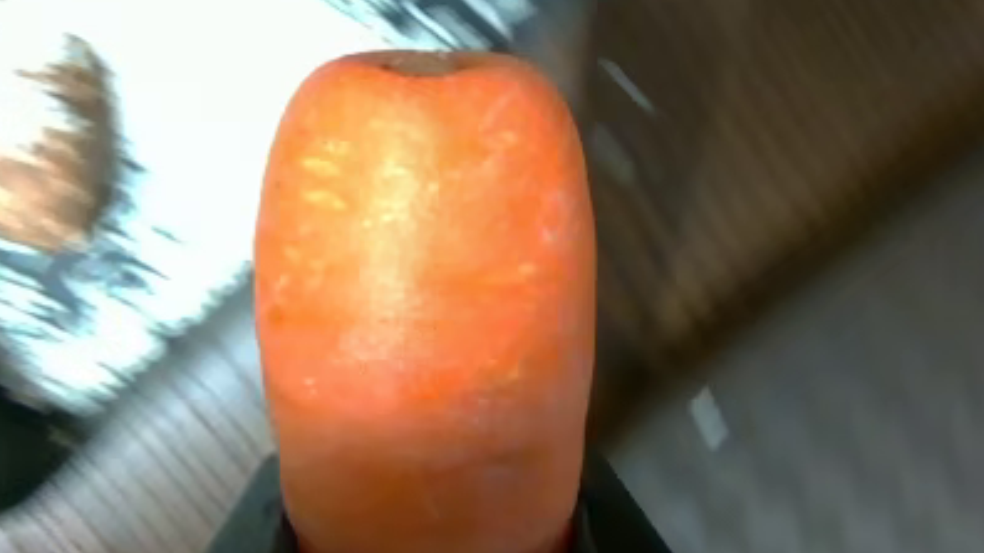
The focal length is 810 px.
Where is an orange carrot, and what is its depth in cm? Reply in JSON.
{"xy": [425, 221], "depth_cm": 6.6}
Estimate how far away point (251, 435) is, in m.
0.204
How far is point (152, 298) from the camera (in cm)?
19.5
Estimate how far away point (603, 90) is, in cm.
19.0
